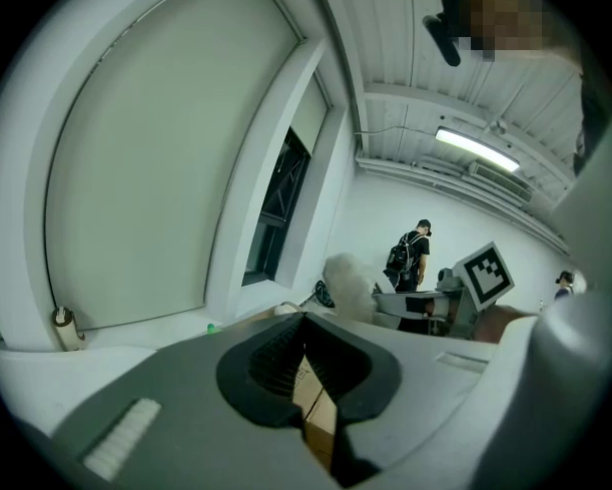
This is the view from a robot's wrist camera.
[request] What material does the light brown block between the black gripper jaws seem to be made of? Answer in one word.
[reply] Wood
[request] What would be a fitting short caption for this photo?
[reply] Gripper's-eye view of a white room
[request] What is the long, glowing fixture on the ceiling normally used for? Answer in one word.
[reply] Lighting
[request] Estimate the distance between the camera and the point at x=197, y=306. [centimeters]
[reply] 78 centimetres.
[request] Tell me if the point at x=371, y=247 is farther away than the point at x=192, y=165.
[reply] Yes.
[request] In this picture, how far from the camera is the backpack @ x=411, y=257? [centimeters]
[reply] 174 centimetres.
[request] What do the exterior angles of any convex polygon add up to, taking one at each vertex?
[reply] They always add up to 360 degrees.
